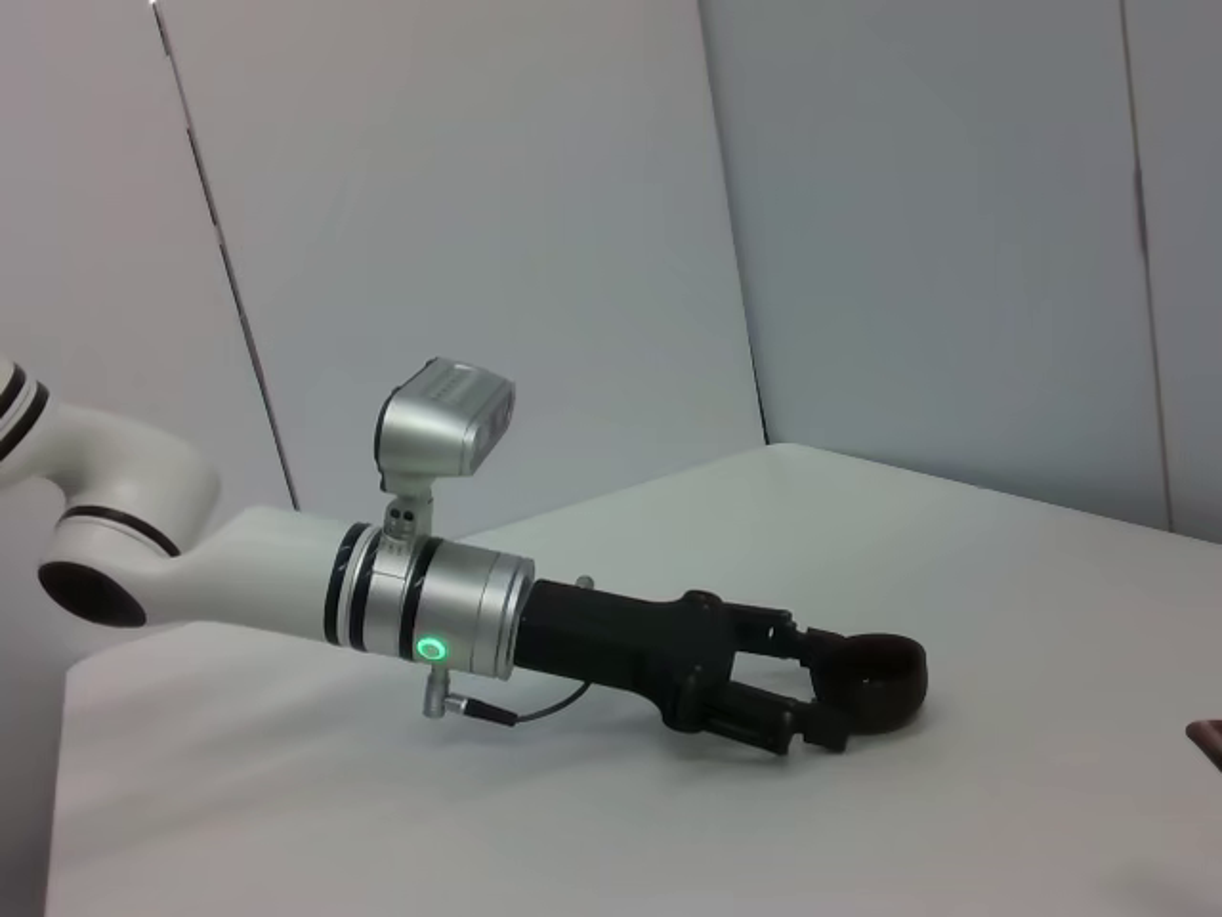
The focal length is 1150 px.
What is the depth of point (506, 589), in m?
0.509
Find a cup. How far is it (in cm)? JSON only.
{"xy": [869, 679], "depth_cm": 50.8}
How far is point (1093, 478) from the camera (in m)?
0.732
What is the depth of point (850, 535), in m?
0.764
